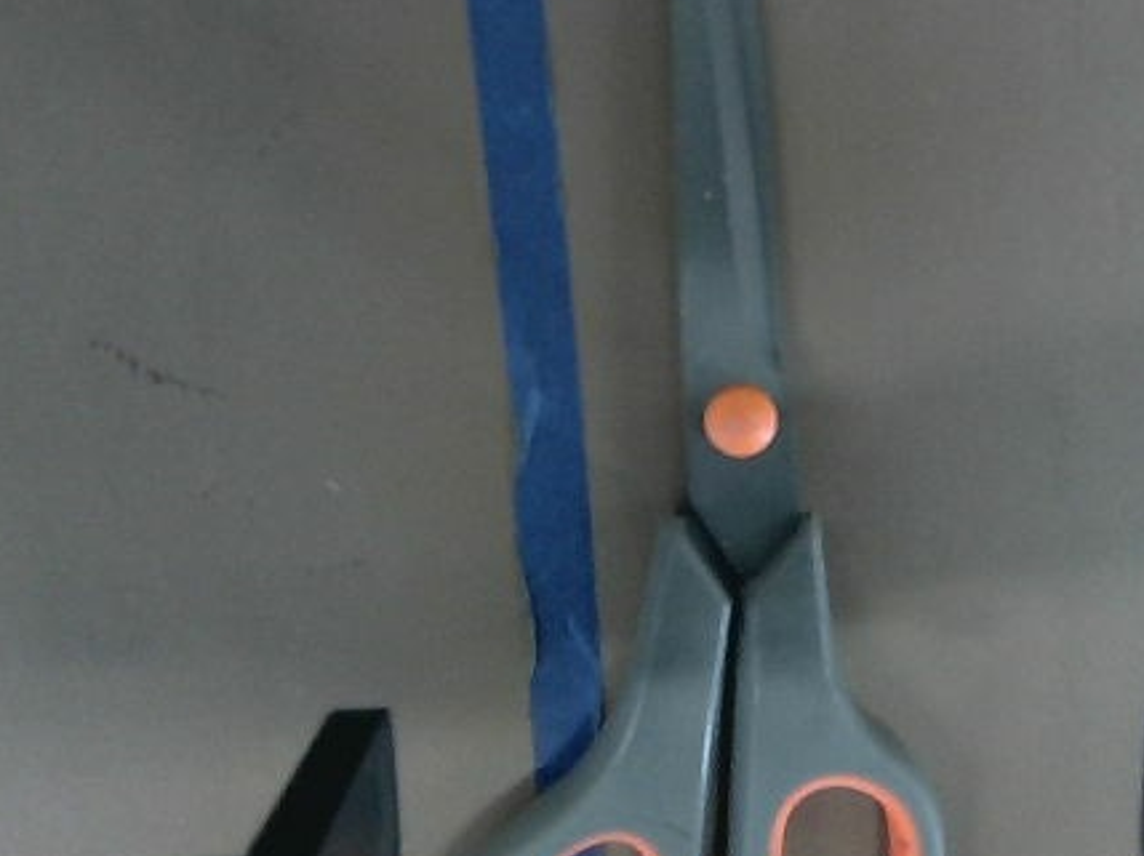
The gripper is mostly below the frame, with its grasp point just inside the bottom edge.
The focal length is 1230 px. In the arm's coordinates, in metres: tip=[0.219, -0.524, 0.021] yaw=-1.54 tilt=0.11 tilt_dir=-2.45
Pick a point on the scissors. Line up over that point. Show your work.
Scissors: at (732, 657)
Going straight down, the gripper lands at: (741, 754)
Gap right in the picture ≈ -0.001 m
Gap up in the picture ≈ 0.014 m
Picture right, in the arm's axes = (cos(yaw), sin(yaw)) = (cos(-1.54), sin(-1.54)) = (0.031, -1.000)
Picture up, in the arm's axes = (-sin(yaw), cos(yaw)) = (1.000, 0.031)
Move = gap right × picture right + gap up × picture up = -0.001 × (0.031, -1.000) + 0.014 × (1.000, 0.031) = (0.014, 0.001) m
New position = tip + move = (0.219, -0.524) + (0.014, 0.001) = (0.233, -0.523) m
Length of the move = √(0.014² + 0.001²) = 0.014 m
Lined up before the move (within 0.02 m)? 0.014 < 0.02, so yes
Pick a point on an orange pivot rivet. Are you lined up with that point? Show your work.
Orange pivot rivet: at (740, 425)
Going straight down, the gripper lands at: (741, 754)
Gap right in the picture ≈ 0.001 m
Gap up in the picture ≈ 0.049 m
Picture right, in the arm's axes = (cos(yaw), sin(yaw)) = (cos(-1.54), sin(-1.54)) = (0.031, -1.000)
Picture up, in the arm's axes = (-sin(yaw), cos(yaw)) = (1.000, 0.031)
Move = gap right × picture right + gap up × picture up = 0.001 × (0.031, -1.000) + 0.049 × (1.000, 0.031) = (0.049, 0.001) m
New position = tip + move = (0.219, -0.524) + (0.049, 0.001) = (0.268, -0.523) m
Length of the move = √(0.049² + 0.001²) = 0.049 m
Lined up (within 0.02 m)? 0.049 ≥ 0.02, so no
